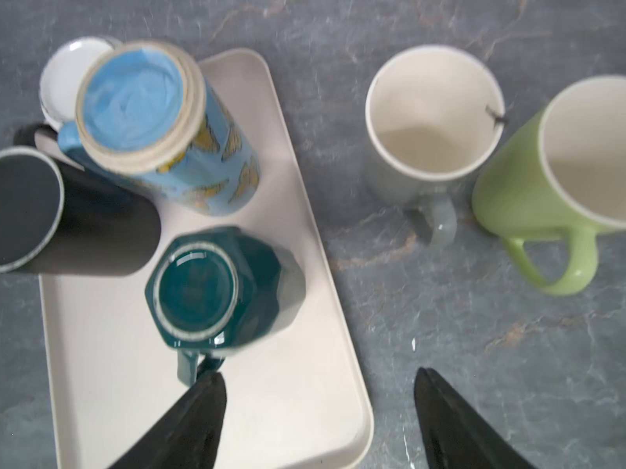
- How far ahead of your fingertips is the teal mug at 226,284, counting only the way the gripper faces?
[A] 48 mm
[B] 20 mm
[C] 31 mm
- [A] 48 mm
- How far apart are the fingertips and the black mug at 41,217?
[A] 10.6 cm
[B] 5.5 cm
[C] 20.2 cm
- [C] 20.2 cm
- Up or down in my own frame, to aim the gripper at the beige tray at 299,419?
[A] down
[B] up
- [A] down
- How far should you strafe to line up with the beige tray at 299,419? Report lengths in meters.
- 0.014 m left
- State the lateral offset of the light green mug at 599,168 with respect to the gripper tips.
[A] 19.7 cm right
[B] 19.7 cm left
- [A] 19.7 cm right
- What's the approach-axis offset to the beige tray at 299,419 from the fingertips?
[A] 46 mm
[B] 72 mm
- [B] 72 mm
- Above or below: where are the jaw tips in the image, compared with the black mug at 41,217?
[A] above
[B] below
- [B] below
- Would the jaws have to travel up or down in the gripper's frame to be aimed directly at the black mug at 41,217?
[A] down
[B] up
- [B] up
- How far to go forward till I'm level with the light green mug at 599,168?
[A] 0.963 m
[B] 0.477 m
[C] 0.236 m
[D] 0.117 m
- [D] 0.117 m
